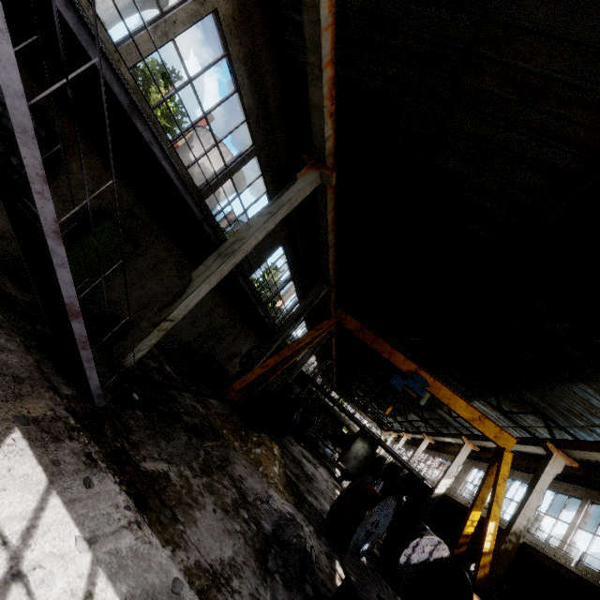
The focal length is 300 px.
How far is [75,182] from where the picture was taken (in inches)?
272

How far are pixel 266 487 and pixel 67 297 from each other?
23.8ft

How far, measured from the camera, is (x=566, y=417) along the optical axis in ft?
44.0

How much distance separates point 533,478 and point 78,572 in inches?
619

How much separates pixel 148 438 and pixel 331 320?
1046 cm

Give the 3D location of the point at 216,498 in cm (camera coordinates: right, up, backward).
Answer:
(-158, -373, -565)

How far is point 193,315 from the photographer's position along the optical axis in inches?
536

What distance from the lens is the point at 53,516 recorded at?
116 inches

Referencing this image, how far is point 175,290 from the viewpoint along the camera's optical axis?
11695 mm

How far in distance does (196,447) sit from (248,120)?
953 cm

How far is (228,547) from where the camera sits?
466 centimetres

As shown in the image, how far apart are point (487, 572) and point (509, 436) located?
491 centimetres

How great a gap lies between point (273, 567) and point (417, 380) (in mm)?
10343

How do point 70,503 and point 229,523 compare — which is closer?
point 70,503

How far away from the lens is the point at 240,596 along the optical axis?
3982 millimetres

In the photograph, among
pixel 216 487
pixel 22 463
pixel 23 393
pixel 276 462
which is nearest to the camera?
pixel 22 463

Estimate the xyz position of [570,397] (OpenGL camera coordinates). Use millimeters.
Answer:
(10981, -3977, -12180)

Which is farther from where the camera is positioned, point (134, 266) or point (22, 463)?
point (134, 266)

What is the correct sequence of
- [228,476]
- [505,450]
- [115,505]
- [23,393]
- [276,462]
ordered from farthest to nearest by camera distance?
[505,450] → [276,462] → [228,476] → [23,393] → [115,505]

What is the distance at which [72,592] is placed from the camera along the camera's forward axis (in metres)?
2.51

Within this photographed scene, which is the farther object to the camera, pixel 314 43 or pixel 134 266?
pixel 134 266

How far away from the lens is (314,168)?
29.2 ft

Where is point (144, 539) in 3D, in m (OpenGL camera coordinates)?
(-1.84, -2.84, -3.55)
